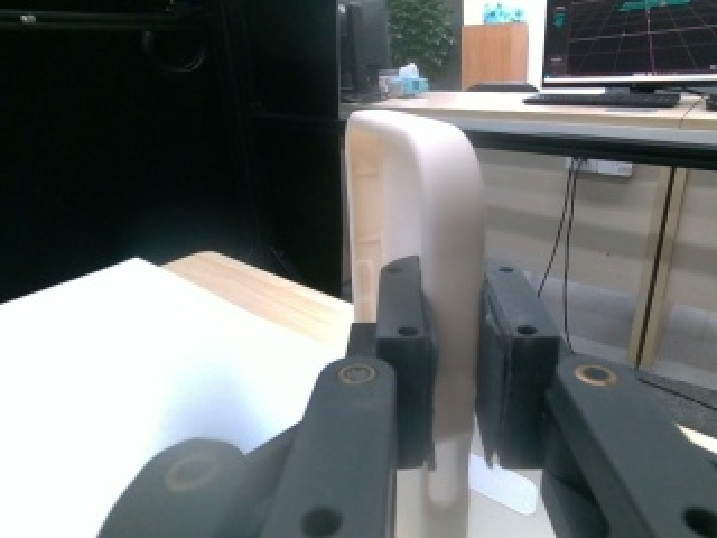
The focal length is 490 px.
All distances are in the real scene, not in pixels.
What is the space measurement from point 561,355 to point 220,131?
1.699 m

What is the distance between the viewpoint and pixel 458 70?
14.964 ft

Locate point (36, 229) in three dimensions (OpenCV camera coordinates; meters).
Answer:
(-0.829, -0.102, 1.335)

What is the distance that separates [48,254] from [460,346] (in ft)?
5.022

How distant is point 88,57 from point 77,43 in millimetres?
37

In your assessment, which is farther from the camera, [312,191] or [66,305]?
[312,191]

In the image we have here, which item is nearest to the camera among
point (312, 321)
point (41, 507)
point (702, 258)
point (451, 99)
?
point (41, 507)

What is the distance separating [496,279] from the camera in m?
0.093

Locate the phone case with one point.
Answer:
(422, 225)

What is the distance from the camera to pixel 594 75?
1466 mm

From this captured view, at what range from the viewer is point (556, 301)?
1.467 meters

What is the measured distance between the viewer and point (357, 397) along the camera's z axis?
0.066 meters

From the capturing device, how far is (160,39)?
1.448 m

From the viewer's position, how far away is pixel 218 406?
39.1 centimetres

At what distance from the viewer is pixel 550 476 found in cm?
7.5

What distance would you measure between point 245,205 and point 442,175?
1.654 meters

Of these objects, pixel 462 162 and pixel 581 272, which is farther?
pixel 581 272

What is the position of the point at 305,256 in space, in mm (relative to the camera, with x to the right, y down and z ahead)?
(-171, -41, 1650)
